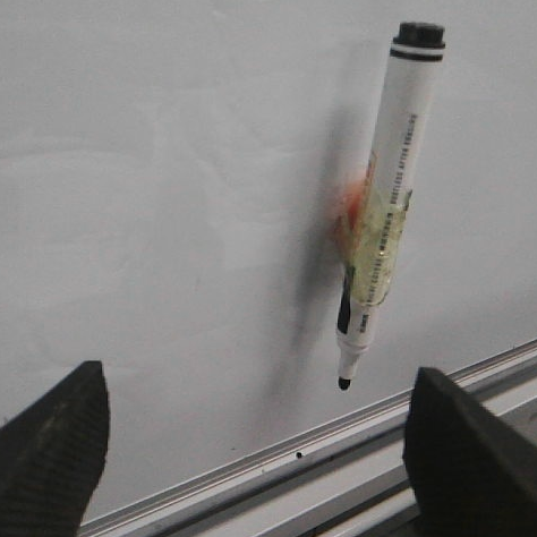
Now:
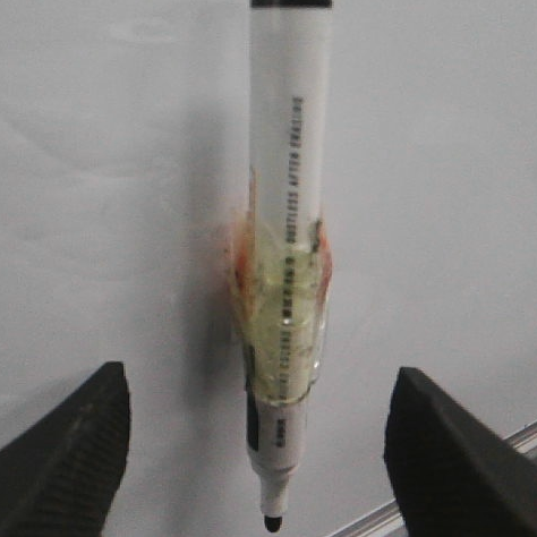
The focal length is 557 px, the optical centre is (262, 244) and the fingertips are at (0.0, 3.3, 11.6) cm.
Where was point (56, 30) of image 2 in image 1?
[272, 62]
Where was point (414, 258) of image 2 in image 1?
[455, 210]
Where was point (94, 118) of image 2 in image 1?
[282, 115]
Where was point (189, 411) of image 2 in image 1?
[297, 306]
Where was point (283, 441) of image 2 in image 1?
[364, 329]
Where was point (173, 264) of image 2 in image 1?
[306, 208]
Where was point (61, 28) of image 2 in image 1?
[275, 61]
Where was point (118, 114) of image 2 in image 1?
[295, 113]
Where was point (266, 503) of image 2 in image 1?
[343, 369]
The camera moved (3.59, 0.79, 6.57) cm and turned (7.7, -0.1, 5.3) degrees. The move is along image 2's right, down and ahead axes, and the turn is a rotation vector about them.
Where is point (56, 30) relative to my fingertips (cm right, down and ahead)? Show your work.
Match in image 1: (272, 62)
Lens distortion: small
Without the rotation = (272, 62) rotated by (-7.7, 0.1, -5.3) degrees = (260, 142)
Shift in x = 260 − 56 = 204 px
Pixels from centre = 260 − 262 = -2 px
Depth = (focal length × move right − pixels from centre × move ahead) ÷ shift = (557 × 3.59 − (-2) × 6.57) ÷ 204 = (1999.63 − (-13.14)) ÷ 204 = 2012.77 ÷ 204 = 9.9 cm
Right of the camera = (x − centre x) × depth ÷ focal length = (56 − 262) × 9.9 ÷ 557 = -3.7 cm
Down from the camera = (y − centre y) × depth ÷ focal length = (30 − 244) × 9.9 ÷ 557 = -3.8 cm
Offset = (right, down, depth) − fingertips = (-3.7, -3.8, 9.9) − (0.0, 3.3, 11.6) = (-3.7, -7.1, -1.7) cm
Would closing now pinch that exact spot? no
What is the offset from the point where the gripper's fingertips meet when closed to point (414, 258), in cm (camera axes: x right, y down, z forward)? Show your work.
Match in image 1: (455, 210)
Lens distortion: small
Without the rotation = (455, 210) rotated by (-7.7, 0.1, -5.3) degrees = (455, 267)
Shift in x = 455 − 414 = 41 px
Pixels from centre = 455 − 262 = 193 px
Depth = (focal length × move right − pixels from centre × move ahead) ÷ shift = (557 × 3.59 − 193 × 6.57) ÷ 41 = (1999.63 − 1268.01) ÷ 41 = 731.62 ÷ 41 = 17.8 cm
Right of the camera = (x − centre x) × depth ÷ focal length = (414 − 262) × 17.8 ÷ 557 = 4.9 cm
Down from the camera = (y − centre y) × depth ÷ focal length = (258 − 244) × 17.8 ÷ 557 = 0.4 cm
Offset = (right, down, depth) − fingertips = (4.9, 0.4, 17.8) − (0.0, 3.3, 11.6) = (4.9, -2.9, 6.2) cm
Would closing now pinch that exact spot? no
